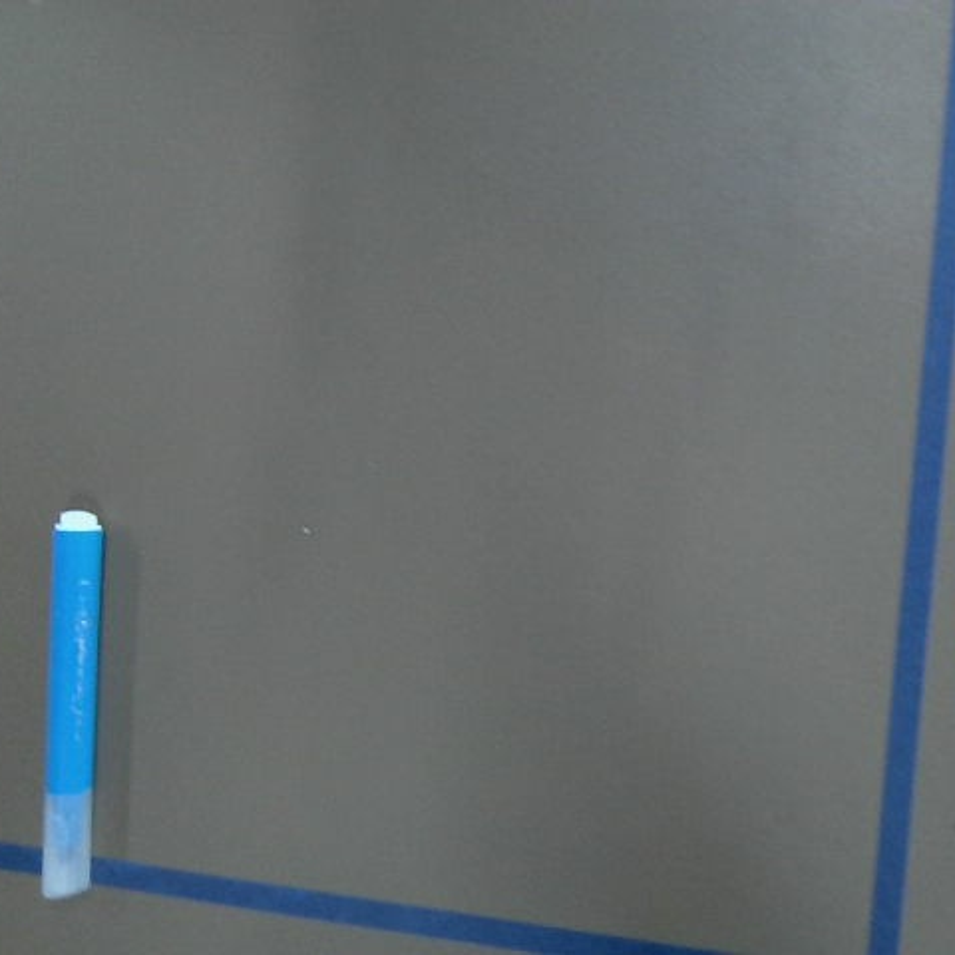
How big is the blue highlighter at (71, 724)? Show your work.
Real span ≈ 14.0 cm
Endpoints: (66, 896), (79, 513)
Span in pixels = √((79 − 66)² + (896 − 513)²) = 383 px
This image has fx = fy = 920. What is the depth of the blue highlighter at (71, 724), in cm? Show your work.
Depth = focal length × real span / span in pixels = 920 × 14.0 / 383 = 33.6 cm
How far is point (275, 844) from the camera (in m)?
0.327
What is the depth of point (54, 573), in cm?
32.4
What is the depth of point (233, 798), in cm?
32.9
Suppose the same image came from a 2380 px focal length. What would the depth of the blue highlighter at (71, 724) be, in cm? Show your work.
Depth = focal length × real span / span in pixels = 2380 × 14.0 / 383 = 87.0 cm
